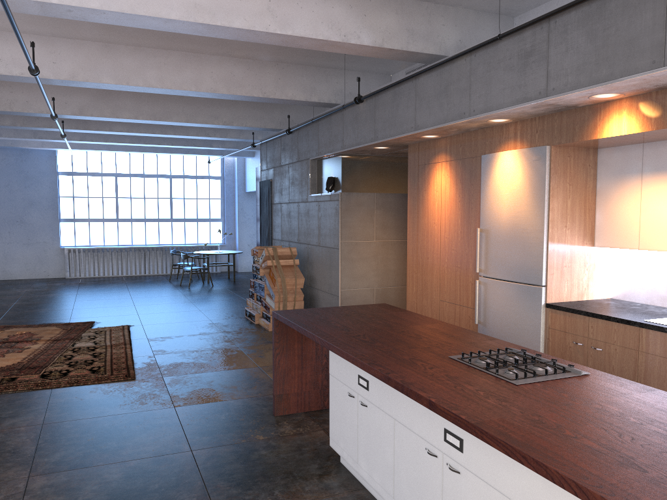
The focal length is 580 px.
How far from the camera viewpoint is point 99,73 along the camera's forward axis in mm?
7246

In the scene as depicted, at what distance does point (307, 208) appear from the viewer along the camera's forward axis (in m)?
9.48

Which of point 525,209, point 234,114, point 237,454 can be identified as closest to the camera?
point 237,454

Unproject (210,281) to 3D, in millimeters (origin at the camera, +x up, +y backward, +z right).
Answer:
(-513, -15581, -3997)

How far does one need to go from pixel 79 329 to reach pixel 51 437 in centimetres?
460

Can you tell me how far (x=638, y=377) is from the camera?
431 cm

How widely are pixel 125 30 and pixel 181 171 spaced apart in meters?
11.2

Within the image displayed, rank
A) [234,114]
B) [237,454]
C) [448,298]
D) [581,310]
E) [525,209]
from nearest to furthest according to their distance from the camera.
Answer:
[237,454] → [581,310] → [525,209] → [448,298] → [234,114]

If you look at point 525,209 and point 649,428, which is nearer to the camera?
point 649,428

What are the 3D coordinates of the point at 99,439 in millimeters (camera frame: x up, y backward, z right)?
(-1440, -4702, -2102)

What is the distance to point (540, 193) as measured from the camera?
16.8ft

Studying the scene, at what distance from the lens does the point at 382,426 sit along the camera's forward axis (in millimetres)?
3487

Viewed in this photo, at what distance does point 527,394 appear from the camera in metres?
2.82

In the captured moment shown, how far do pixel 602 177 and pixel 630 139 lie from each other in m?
0.65

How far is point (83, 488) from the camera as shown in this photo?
3858mm

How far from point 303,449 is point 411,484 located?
1545mm

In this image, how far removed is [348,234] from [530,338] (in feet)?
12.0

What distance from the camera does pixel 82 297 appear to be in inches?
497

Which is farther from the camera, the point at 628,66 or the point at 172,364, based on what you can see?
the point at 172,364

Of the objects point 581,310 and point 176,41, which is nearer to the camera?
point 581,310

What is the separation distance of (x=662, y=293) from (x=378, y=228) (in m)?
4.29

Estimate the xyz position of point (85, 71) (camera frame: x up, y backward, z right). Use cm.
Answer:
(238, -718, -339)

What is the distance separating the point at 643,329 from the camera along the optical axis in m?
4.25
